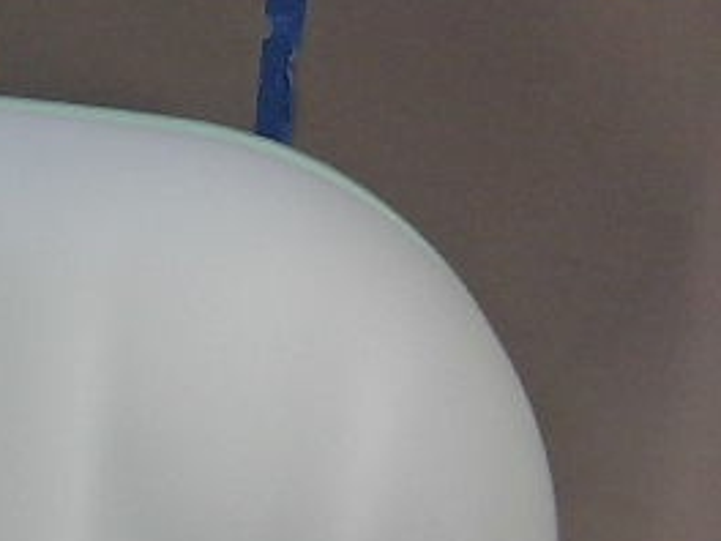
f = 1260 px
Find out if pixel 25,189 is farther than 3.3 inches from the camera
Yes.
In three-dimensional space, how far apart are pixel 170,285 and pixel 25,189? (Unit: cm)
2.2 centimetres.
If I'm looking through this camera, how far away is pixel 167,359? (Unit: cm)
14.7 centimetres.
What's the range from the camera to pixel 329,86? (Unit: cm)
32.3 centimetres.
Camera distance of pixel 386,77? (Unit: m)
0.325 metres.
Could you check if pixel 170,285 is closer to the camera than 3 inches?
No.
